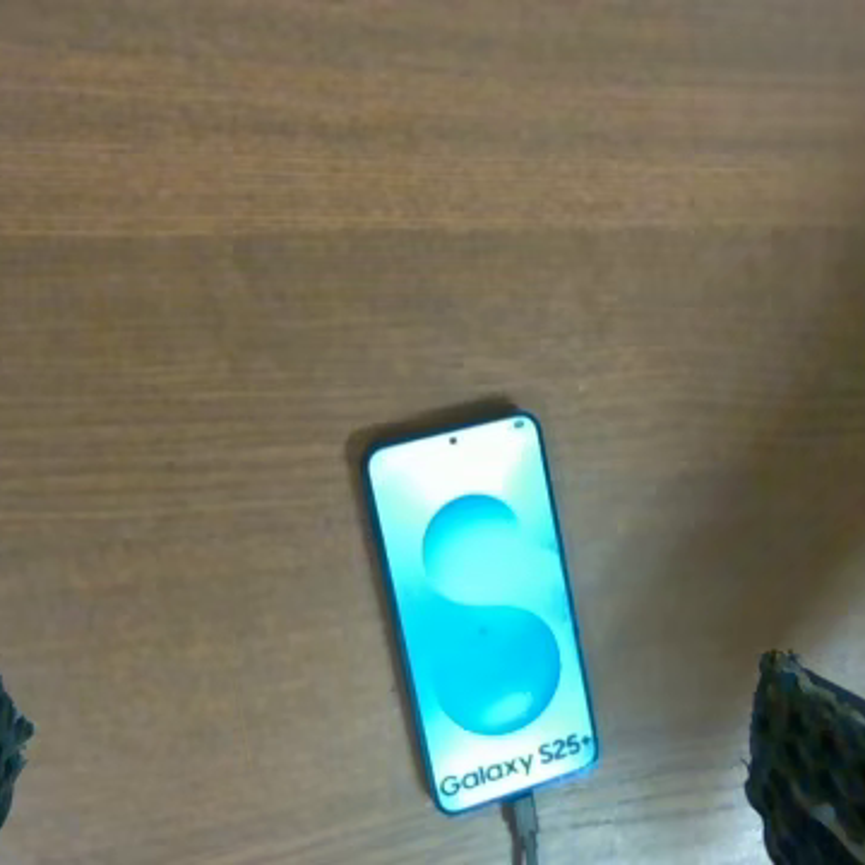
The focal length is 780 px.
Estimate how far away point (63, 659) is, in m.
0.286
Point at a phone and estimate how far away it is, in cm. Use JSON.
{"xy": [460, 481], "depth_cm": 31.1}
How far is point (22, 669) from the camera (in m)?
0.283
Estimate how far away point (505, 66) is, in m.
0.316
